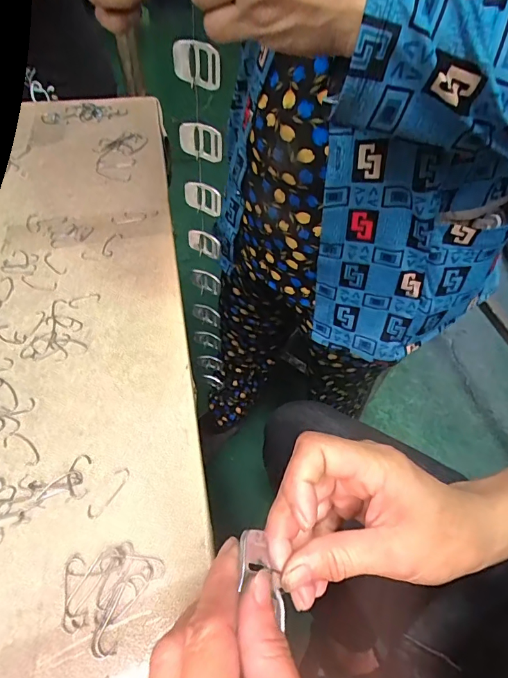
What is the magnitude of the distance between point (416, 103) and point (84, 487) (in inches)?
13.78

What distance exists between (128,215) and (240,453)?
2.698ft

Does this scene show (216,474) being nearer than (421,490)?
No

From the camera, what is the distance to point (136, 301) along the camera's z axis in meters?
0.431

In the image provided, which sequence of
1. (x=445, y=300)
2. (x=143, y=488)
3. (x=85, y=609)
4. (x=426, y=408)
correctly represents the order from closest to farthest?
(x=85, y=609), (x=143, y=488), (x=445, y=300), (x=426, y=408)

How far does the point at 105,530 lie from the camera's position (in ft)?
1.013

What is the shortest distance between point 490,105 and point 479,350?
131.2 centimetres

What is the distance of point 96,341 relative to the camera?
402 millimetres

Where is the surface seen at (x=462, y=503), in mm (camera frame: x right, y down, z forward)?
(104, 82, 216)

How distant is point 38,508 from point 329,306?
14.24 inches

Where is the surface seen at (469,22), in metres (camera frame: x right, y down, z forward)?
(0.118, -0.173, 0.236)

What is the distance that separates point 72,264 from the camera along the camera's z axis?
1.501 feet

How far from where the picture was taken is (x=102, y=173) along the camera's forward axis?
55.3cm

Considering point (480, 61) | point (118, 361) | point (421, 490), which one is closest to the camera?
point (421, 490)

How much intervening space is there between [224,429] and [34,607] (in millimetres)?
848

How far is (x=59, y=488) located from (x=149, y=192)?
0.364 meters

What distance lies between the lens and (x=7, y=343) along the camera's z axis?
39.9 cm

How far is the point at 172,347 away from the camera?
40.0cm

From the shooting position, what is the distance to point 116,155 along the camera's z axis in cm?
57.7

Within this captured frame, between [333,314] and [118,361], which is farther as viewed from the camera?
[333,314]

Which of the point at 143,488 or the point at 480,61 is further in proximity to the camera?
the point at 143,488

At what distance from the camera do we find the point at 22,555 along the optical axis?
29.7 cm

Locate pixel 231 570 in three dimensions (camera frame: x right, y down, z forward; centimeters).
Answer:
(-0.9, 9.2, 17.1)
